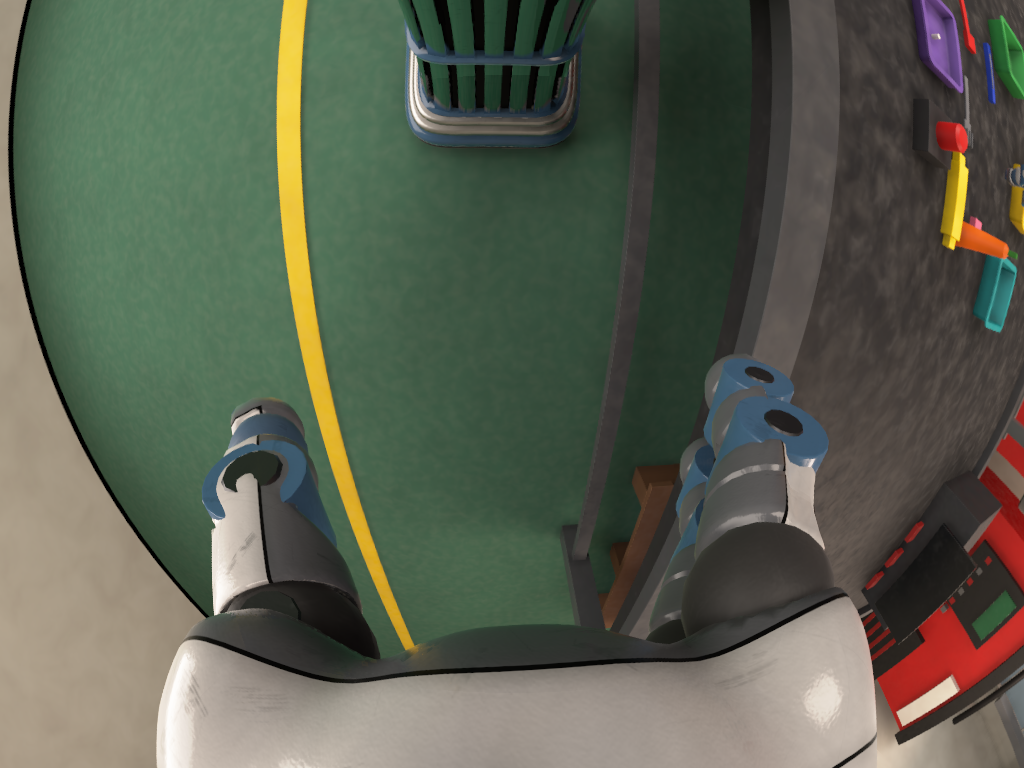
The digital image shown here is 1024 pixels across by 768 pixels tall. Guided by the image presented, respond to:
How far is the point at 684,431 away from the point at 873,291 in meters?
1.25

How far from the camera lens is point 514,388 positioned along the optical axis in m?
1.44

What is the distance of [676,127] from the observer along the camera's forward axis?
1001mm

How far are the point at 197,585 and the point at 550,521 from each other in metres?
2.98

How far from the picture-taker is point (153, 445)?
150.2cm

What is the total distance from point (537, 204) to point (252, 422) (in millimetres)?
1189

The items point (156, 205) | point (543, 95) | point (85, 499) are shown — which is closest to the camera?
point (543, 95)

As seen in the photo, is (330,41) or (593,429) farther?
(593,429)

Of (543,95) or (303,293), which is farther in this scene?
(303,293)

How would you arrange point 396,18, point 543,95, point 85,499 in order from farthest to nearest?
point 85,499 → point 396,18 → point 543,95

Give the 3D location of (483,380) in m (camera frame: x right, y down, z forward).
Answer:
(-0.103, -0.013, 1.417)

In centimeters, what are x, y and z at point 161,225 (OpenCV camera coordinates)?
(-136.0, -61.5, 100.5)

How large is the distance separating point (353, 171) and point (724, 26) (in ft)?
4.44

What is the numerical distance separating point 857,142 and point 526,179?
93.4 centimetres

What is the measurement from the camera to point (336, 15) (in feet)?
2.47

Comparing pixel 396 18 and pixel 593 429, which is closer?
pixel 396 18

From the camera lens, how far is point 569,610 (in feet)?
7.53

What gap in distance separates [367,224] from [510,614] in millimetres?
2367

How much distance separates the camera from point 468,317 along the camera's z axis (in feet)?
4.26

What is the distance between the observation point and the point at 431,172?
41.63 inches

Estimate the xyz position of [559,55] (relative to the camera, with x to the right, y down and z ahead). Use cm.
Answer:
(7.9, -54.7, 49.2)

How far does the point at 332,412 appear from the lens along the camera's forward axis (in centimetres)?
144.2

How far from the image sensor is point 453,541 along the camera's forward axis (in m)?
1.86
